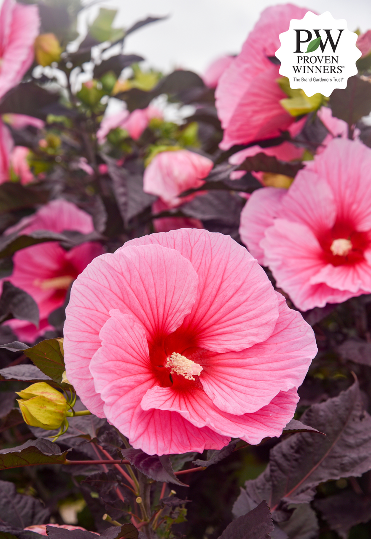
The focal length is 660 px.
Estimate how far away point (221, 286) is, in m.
0.527
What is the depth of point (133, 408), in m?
0.471
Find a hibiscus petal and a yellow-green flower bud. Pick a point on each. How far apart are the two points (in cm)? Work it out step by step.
Hibiscus petal: at (130, 294), depth ≈ 50.2 cm
Yellow-green flower bud: at (42, 406), depth ≈ 51.2 cm
Offset in the image plane ≈ 11.1 cm
Depth offset = 51.2 - 50.2 = 1.0 cm
Distance = sqrt(offset in the image plane^2 + depth offset^2) = sqrt(11.1^2 + 1.0^2) = 11.1 cm
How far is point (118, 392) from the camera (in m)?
0.467
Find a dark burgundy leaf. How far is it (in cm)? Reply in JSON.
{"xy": [151, 465], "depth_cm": 48.4}
